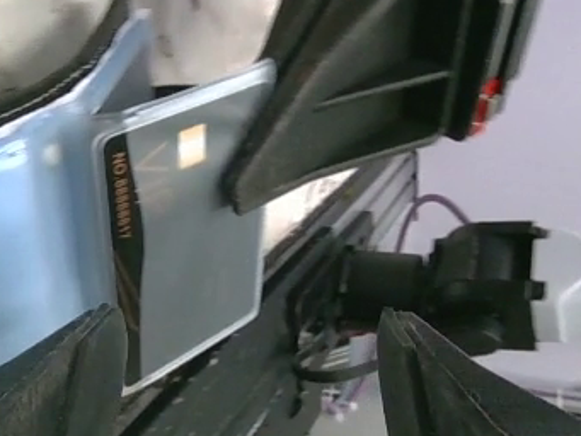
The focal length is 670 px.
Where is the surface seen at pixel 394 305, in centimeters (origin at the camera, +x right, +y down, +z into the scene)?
(7.3, 6.2, 47.1)

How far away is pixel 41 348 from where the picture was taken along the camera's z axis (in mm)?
114

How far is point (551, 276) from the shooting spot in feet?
1.38

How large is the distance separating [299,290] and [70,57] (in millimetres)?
247

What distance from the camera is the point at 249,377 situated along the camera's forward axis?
0.37 m

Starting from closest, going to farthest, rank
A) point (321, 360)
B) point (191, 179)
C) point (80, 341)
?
point (80, 341) → point (191, 179) → point (321, 360)

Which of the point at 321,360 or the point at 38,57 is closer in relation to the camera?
the point at 38,57

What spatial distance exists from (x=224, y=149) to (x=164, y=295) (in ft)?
0.14

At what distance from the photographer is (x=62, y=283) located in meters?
0.16

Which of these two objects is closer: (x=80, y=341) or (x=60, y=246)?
(x=80, y=341)

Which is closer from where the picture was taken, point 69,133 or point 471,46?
point 69,133

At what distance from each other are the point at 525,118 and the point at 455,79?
1.792 feet

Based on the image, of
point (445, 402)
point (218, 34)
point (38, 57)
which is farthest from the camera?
point (218, 34)

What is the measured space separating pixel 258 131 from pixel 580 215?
0.64m

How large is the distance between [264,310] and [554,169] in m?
0.47

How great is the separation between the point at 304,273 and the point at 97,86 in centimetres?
29.6

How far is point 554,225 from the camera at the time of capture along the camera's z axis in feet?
2.44

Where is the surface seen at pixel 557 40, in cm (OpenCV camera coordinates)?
(26.9, -17.9, 67.9)

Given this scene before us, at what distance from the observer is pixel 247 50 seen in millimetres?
343

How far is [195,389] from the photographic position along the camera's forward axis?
315 mm

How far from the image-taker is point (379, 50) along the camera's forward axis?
0.657 feet

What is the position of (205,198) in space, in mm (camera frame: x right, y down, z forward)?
(-23, -5, 182)

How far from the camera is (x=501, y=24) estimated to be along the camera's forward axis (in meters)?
0.20
